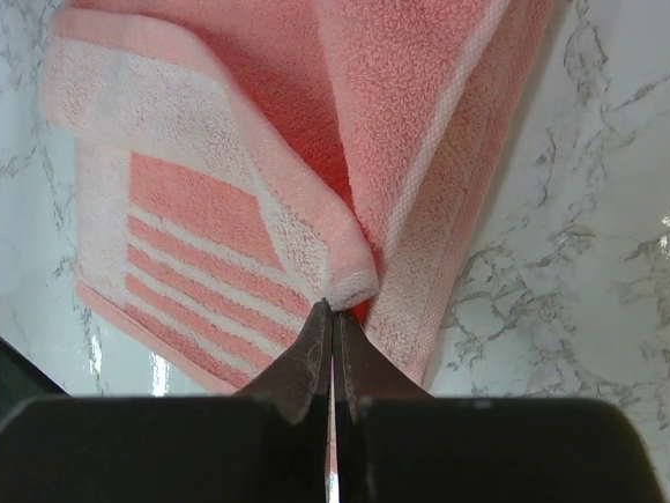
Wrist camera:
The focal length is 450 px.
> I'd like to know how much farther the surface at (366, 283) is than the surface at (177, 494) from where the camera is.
approximately 10.7 cm
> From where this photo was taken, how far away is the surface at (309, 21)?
approximately 17.1 cm
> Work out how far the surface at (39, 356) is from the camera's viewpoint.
approximately 35.6 cm
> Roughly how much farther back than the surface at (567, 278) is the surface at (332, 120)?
approximately 3.0 cm
